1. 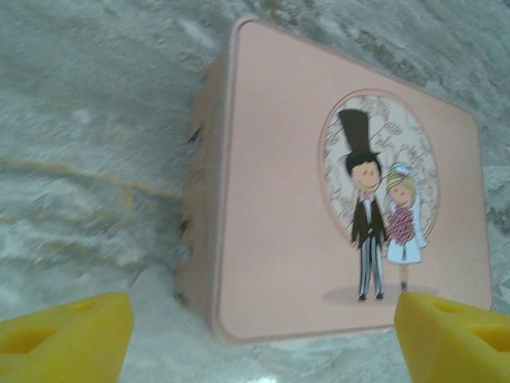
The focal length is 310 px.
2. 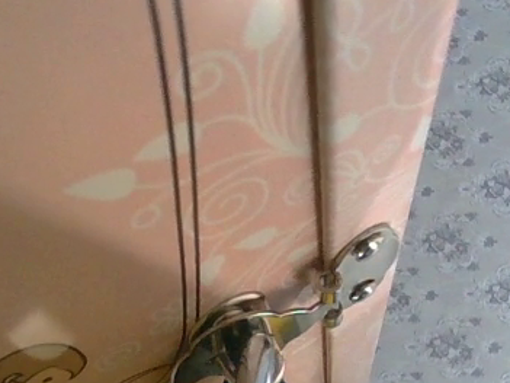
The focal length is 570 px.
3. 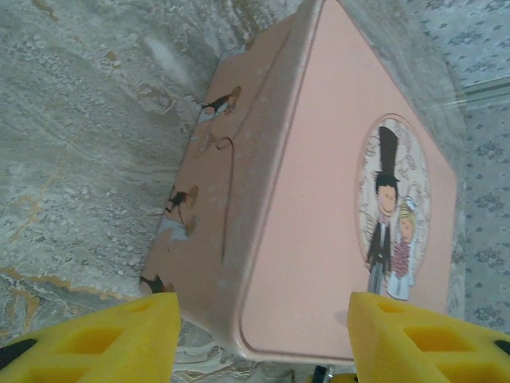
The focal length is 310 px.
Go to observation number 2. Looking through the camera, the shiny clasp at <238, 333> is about 84mm away.
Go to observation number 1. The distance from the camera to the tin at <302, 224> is 176mm.
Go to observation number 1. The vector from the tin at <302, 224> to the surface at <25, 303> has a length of 167mm.
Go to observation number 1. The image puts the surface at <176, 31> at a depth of 247mm.
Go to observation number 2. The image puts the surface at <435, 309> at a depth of 635mm.
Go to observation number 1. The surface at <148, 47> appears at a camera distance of 235mm.
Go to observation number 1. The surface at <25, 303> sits 180mm from the camera.
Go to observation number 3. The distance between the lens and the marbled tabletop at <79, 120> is 155mm.
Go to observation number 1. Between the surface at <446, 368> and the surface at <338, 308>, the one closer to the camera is the surface at <446, 368>.
